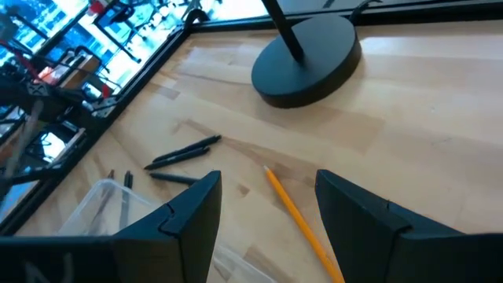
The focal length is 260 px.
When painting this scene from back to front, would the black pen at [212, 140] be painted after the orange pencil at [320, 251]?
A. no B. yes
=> A.
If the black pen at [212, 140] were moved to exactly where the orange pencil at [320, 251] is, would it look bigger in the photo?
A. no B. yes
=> B.
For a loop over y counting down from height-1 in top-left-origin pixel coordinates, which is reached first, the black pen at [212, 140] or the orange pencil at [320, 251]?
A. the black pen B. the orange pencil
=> B.
